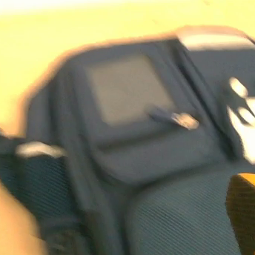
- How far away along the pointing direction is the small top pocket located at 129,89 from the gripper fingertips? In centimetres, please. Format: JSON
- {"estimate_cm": 22.0}
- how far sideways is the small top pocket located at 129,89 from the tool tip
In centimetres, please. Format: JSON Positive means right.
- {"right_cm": 3.5}
